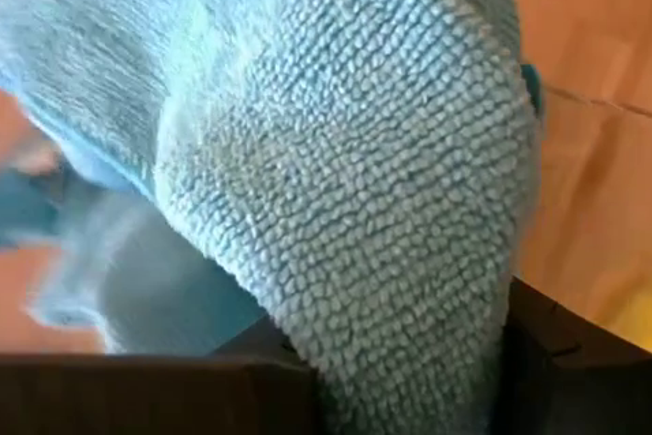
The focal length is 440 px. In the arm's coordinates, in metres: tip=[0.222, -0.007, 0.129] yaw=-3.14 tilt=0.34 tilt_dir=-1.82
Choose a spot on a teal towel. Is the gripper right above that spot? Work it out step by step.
Teal towel: at (340, 176)
Going straight down, the gripper lands at: (410, 270)
Error right in the picture ≈ -0.018 m
Error up in the picture ≈ 0.022 m
Picture right, in the arm's axes = (cos(yaw), sin(yaw)) = (cos(-3.14), sin(-3.14)) = (-1.000, -0.002)
Picture up, in the arm's axes = (-sin(yaw), cos(yaw)) = (0.002, -1.000)
Move = error right * picture right + error up * picture up = -0.018 * (-1.000, -0.002) + 0.022 * (0.002, -1.000) = (0.018, -0.022) m
Target = tip + move = (0.222, -0.007) + (0.018, -0.022) = (0.240, -0.029) m
Length of the move = sqrt(0.018^2 + (-0.022)^2) = 0.028 m
Lined up (within 0.02 m)? 0.028 >= 0.02, so no
